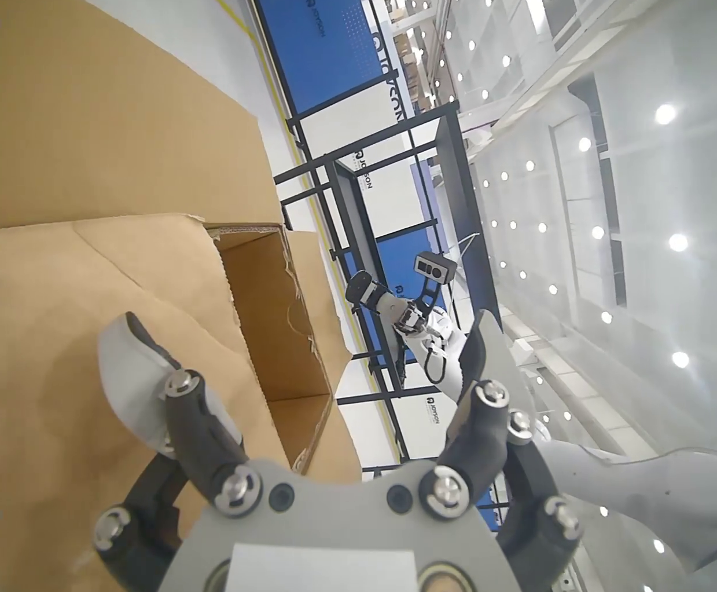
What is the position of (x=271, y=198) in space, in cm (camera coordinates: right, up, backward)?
(-9.8, 10.9, -30.5)

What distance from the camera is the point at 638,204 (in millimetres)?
4004

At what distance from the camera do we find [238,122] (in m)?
0.259

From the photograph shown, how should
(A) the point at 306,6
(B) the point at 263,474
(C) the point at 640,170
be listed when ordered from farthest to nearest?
(C) the point at 640,170 → (A) the point at 306,6 → (B) the point at 263,474

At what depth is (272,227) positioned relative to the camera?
12.06 inches

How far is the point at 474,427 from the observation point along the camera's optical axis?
0.239ft

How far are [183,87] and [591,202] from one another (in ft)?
18.189

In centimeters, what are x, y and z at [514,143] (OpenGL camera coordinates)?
(256.6, 250.3, -461.5)

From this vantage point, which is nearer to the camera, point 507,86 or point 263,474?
point 263,474

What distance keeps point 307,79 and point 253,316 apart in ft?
10.296

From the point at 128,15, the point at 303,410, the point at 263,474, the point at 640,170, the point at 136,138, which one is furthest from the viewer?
the point at 640,170

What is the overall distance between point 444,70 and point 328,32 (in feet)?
9.030

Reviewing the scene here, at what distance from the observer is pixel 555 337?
532.7 centimetres

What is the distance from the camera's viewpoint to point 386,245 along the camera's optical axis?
2.949m

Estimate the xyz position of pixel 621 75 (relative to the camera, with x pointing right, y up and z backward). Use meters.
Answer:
(3.551, 2.975, -3.532)

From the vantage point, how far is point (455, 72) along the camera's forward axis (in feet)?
14.325

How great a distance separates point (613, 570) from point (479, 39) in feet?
27.224

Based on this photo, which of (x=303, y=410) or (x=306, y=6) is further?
(x=306, y=6)

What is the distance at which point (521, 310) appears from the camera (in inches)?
218.58

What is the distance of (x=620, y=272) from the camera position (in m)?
4.407

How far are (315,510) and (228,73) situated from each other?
2.584 metres

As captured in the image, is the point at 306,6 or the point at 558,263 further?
the point at 558,263

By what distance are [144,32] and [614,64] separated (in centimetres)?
536.9
